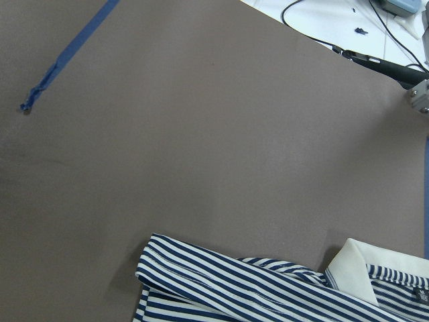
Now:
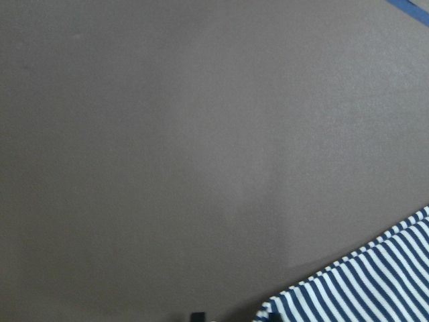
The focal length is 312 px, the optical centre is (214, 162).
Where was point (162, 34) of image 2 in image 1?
out of view
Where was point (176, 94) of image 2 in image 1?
out of view
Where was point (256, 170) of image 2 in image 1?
out of view
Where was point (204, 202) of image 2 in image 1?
out of view
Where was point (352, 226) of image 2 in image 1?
out of view
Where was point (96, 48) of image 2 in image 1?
out of view
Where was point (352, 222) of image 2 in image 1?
out of view
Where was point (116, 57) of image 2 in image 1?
out of view
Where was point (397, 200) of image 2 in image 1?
out of view
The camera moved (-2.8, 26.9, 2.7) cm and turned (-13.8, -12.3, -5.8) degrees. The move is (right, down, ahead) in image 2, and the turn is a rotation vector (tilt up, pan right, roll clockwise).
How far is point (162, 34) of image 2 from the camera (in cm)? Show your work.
Same point in image 1: out of view, so can't triangulate
Estimated depth ≈ 18.4 cm
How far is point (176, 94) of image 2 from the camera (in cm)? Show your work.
Same point in image 1: out of view, so can't triangulate
Estimated depth ≈ 17.9 cm
